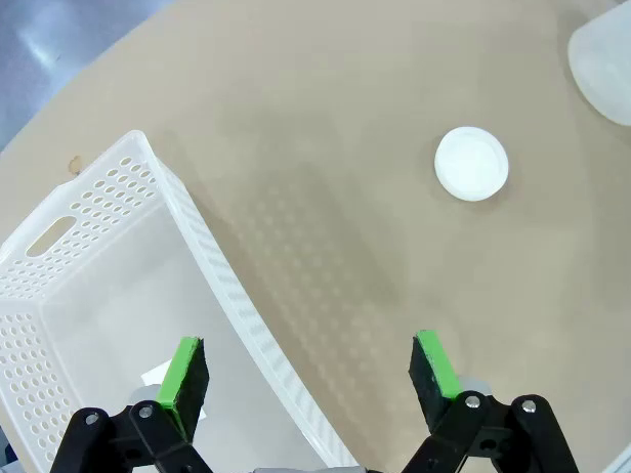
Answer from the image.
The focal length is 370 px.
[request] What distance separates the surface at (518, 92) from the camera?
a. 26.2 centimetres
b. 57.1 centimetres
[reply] a
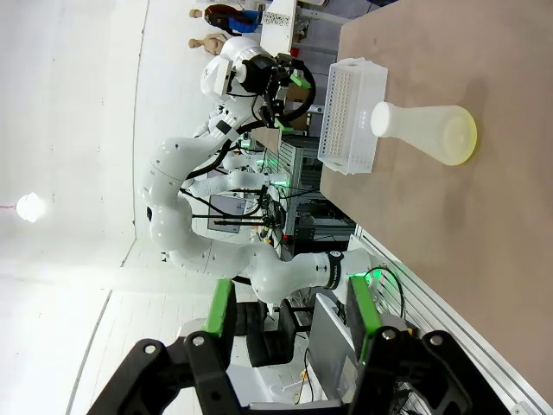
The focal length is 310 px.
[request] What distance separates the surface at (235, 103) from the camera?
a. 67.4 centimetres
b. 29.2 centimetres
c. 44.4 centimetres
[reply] a
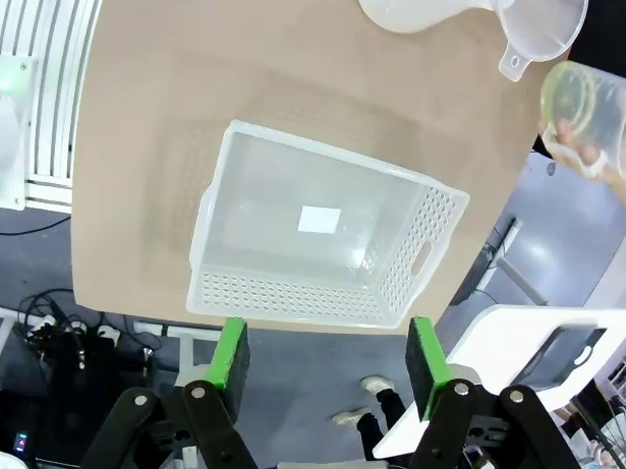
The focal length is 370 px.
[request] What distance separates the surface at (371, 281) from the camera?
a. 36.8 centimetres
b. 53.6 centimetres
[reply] b
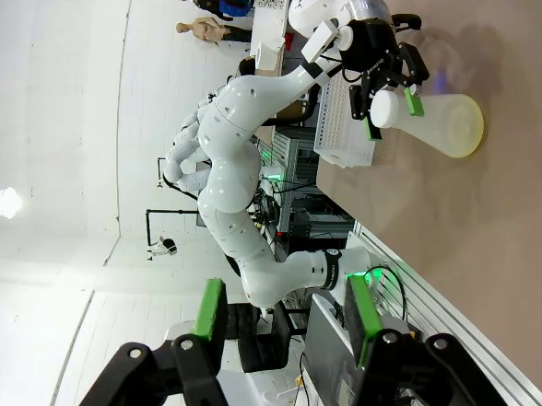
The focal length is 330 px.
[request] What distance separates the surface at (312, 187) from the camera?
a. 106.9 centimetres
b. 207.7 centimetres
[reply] b
